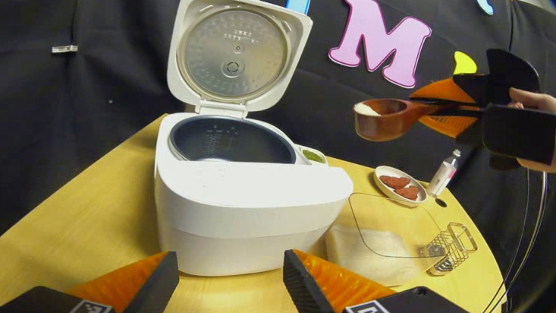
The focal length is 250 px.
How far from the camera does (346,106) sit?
2.540ft

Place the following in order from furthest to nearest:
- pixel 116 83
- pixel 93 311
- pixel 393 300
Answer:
pixel 116 83 > pixel 393 300 > pixel 93 311

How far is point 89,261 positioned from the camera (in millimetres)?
225

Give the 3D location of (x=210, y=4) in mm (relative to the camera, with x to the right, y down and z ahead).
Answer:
(-92, -270, 301)

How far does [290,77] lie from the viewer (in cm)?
43.8

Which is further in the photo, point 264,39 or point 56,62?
point 56,62

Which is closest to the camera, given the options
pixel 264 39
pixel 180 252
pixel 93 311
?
pixel 93 311

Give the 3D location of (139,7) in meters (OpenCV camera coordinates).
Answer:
(-0.407, -0.539, 0.537)

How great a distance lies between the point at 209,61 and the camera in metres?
0.376

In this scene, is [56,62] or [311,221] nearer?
[311,221]

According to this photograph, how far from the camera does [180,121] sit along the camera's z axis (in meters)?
0.369

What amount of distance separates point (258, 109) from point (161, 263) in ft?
1.288

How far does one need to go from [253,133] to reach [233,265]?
267 mm

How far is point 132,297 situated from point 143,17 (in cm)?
82.1

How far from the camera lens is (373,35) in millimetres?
661

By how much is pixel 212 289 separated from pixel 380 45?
84.8cm

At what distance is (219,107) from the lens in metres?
0.433

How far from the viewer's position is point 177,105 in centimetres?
74.1

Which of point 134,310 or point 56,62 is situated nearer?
point 134,310

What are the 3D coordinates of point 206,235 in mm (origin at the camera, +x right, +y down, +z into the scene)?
(-65, 86, 213)

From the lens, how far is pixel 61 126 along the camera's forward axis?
582 millimetres

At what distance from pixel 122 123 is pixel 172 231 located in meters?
0.713

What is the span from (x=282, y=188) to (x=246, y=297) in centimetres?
19.1
